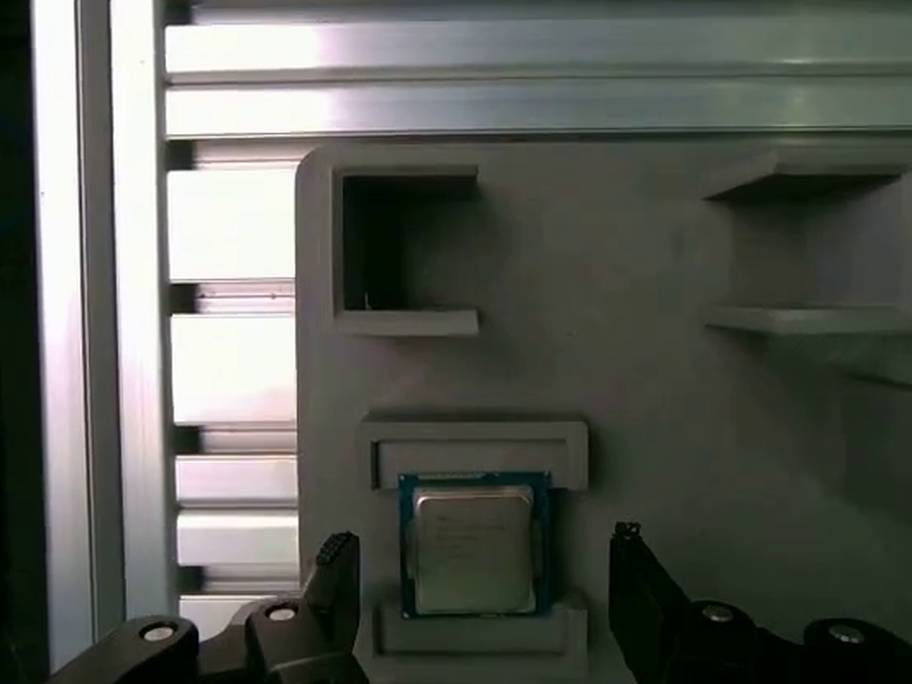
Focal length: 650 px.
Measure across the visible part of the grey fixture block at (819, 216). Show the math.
Physical span ≈ 3.9 cm
Edges: (819, 146), (819, 333)
Apparent span = 333 - 146 = 187 px
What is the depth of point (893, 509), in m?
0.15
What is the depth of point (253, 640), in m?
0.10
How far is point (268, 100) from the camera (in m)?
0.18
